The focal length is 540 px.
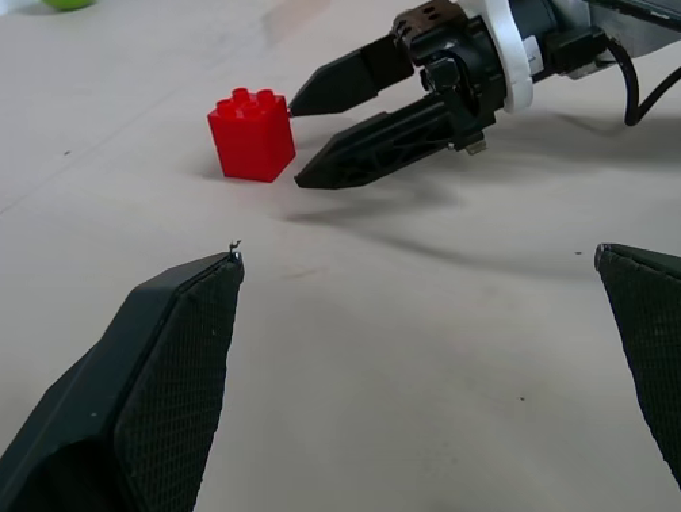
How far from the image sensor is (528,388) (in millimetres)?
173

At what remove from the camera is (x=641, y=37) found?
23.3 cm

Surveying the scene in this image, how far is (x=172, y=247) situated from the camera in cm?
25.9

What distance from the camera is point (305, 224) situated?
25.9cm

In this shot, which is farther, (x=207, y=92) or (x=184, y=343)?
(x=207, y=92)

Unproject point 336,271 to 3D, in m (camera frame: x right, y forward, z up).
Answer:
(-0.001, 0.230, -0.006)

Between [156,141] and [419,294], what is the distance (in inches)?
8.71

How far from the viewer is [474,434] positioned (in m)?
0.163

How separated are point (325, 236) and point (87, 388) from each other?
189mm

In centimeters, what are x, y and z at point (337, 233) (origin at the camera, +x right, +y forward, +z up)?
(-0.1, 25.0, 1.1)

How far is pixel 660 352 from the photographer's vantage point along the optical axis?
3.13 inches

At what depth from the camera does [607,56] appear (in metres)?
0.240

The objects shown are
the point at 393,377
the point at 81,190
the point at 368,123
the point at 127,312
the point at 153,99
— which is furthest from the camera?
the point at 153,99

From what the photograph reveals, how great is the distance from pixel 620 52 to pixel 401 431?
7.75 inches

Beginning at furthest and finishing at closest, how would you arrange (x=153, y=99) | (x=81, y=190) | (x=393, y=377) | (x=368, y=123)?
(x=153, y=99) → (x=81, y=190) → (x=368, y=123) → (x=393, y=377)

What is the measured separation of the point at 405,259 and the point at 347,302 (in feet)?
0.113

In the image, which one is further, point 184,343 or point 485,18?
point 485,18

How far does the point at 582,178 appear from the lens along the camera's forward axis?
0.261 meters

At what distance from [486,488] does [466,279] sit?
0.290ft

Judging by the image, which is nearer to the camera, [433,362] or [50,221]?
[433,362]

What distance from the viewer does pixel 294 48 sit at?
1.532 feet

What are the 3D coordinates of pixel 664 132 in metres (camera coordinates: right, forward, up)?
(0.184, 0.290, 0.070)

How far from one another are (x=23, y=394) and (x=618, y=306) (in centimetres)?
19.8
